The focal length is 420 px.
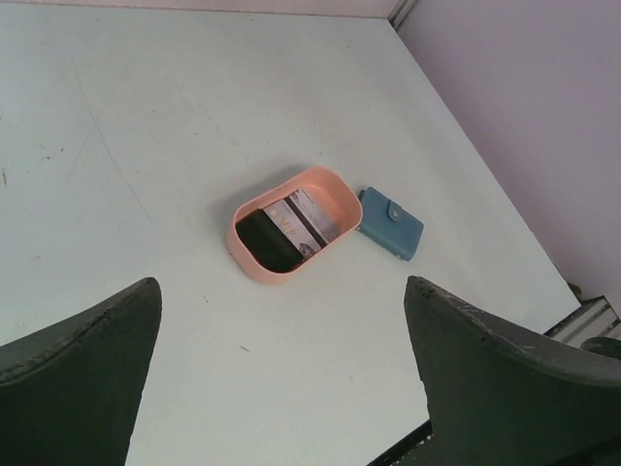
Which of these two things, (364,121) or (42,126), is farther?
(364,121)

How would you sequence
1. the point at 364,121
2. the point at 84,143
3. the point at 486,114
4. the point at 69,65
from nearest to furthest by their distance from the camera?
the point at 84,143, the point at 69,65, the point at 364,121, the point at 486,114

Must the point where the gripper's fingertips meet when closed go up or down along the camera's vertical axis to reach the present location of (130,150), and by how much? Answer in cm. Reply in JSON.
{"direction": "up", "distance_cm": 11.9}

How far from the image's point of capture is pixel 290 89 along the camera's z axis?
2.227 ft

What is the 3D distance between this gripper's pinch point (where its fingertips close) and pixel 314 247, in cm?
39.9

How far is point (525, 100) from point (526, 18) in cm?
14.2

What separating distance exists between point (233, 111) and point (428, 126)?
0.39 metres

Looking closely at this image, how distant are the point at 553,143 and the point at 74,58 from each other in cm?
80.3

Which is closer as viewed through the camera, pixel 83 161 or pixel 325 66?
pixel 83 161

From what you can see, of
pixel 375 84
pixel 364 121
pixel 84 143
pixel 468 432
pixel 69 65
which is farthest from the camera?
pixel 375 84

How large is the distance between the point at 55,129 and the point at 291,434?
43.6 cm

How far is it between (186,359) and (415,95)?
2.173ft

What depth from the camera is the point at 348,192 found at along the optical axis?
1.910ft

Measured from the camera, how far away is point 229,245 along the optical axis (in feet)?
1.61

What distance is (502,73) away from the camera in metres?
0.83

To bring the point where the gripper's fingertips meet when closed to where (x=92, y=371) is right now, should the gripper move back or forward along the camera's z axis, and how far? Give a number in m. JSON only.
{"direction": "back", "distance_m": 0.056}

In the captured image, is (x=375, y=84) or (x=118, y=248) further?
(x=375, y=84)

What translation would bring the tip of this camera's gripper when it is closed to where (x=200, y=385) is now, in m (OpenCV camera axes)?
(-0.102, 0.138, 0.269)

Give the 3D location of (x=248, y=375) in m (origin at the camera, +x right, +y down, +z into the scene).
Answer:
(-0.067, 0.153, 0.445)

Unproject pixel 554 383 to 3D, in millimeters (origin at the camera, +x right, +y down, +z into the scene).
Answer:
(39, 24, 68)

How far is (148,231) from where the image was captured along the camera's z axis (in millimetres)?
466

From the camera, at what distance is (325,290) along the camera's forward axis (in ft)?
1.76

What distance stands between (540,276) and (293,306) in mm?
485

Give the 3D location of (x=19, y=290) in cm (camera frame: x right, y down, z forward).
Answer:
(-28.0, 5.6, 38.2)

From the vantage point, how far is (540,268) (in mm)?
757

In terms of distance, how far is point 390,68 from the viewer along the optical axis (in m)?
0.84

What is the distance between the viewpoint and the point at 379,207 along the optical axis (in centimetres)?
61.9
